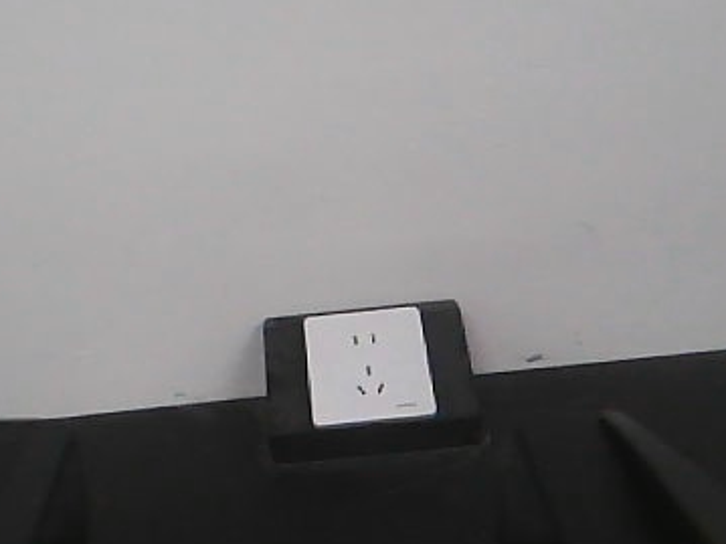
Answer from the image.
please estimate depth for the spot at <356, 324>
Its depth is about 73.3 centimetres.
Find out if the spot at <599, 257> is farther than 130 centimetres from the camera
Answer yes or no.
No.
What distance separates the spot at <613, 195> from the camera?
It's roughly 73.5 centimetres from the lens.
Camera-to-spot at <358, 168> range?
The camera is 71.0 centimetres from the spot at <358, 168>.
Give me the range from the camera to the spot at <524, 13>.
Depth: 67.3 centimetres.
